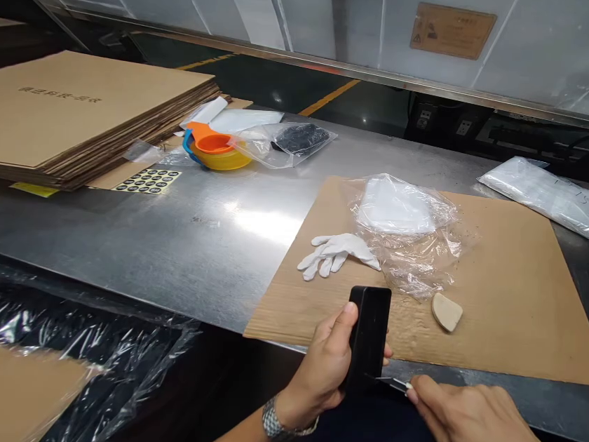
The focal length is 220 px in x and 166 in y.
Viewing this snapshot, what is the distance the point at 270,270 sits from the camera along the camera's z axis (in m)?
0.42

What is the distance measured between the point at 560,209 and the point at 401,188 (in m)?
0.38

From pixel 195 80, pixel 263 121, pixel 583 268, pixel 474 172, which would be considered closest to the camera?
pixel 583 268

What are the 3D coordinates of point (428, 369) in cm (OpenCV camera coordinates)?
(18.0, 28.2, 26.7)

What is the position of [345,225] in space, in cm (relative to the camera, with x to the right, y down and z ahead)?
(10.1, 1.3, 45.1)

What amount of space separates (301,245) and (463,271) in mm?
310

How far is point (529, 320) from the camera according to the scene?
256 mm

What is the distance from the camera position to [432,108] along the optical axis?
0.68 meters

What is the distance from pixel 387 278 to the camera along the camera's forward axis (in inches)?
13.02

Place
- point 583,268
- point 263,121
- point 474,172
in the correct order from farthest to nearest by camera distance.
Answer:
point 263,121 > point 474,172 > point 583,268

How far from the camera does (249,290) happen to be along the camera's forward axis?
0.41 meters

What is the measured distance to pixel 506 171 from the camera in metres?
0.41

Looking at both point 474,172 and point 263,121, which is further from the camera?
point 263,121

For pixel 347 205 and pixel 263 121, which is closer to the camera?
pixel 347 205

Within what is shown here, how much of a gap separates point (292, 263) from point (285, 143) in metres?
0.36

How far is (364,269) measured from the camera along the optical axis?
379 mm

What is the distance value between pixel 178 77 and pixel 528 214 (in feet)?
3.46

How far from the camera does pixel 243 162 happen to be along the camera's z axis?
60.4 cm

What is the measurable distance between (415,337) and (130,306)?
0.48 metres

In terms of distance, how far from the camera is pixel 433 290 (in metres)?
0.31

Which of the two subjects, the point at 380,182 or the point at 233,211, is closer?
the point at 380,182

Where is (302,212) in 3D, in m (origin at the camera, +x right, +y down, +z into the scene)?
(0.018, -0.023, 0.490)

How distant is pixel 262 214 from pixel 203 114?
16.30 inches
